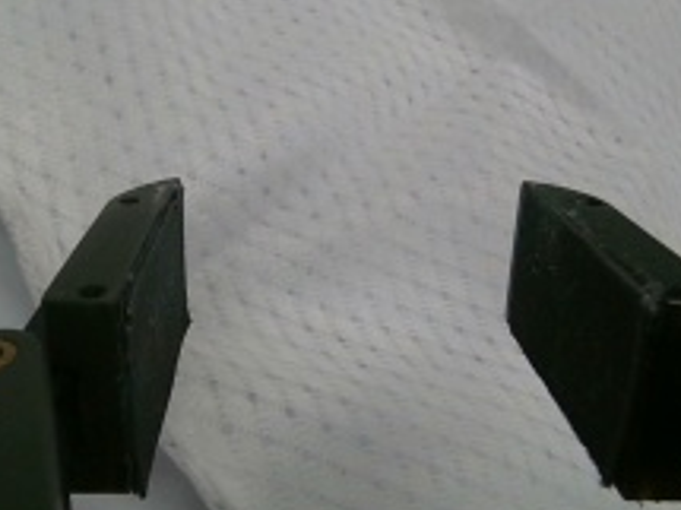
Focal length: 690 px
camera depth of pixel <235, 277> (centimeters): 14.9
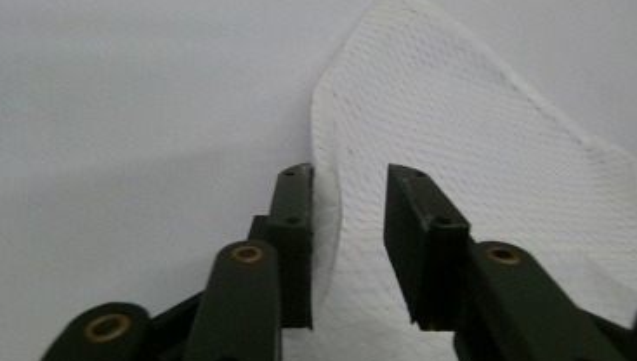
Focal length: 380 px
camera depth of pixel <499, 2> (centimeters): 31.2
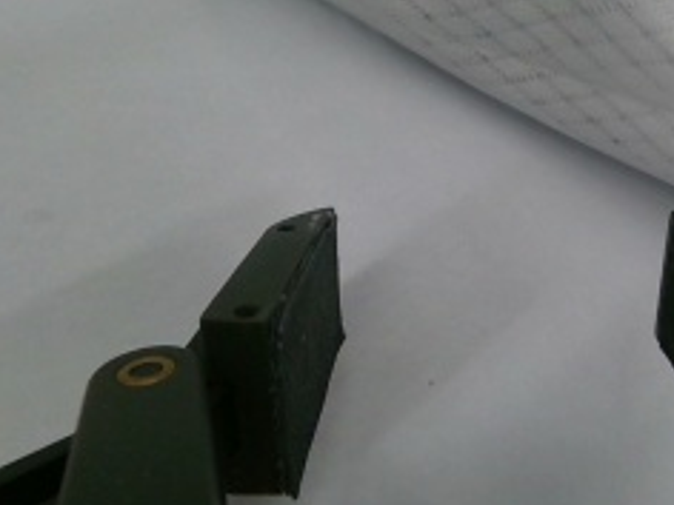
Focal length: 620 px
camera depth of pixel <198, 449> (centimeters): 6.1
